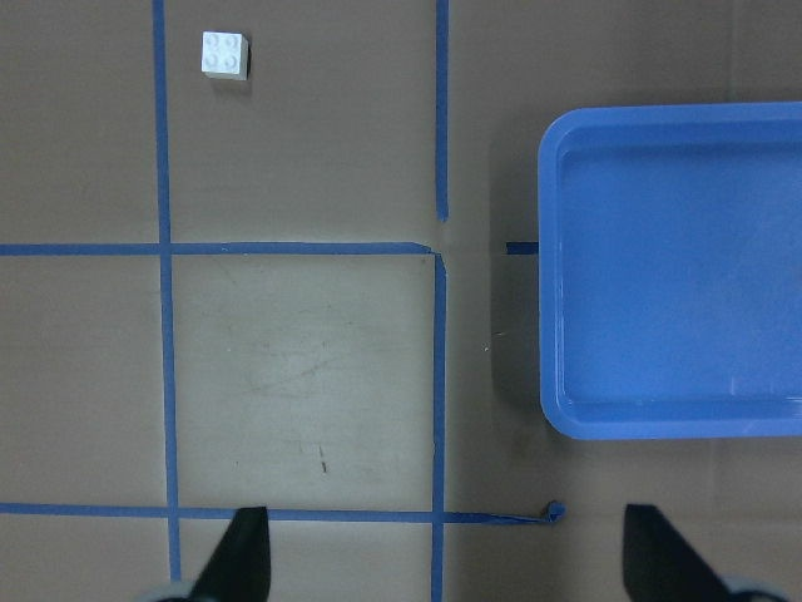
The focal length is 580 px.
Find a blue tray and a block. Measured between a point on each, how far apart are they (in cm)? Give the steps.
Blue tray: pixel (672, 203), depth ≈ 48.7 cm
Block: pixel (223, 57), depth ≈ 47.3 cm
Gap across the image ≈ 39.0 cm
Depth gap = 48.7 - 47.3 = 1.4 cm
Distance = √(gap across the image² + depth gap²) = √(39.0² + 1.4²) = 39.0 cm
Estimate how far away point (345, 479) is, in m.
0.520
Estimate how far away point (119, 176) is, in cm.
50.5
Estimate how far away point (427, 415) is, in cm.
51.3
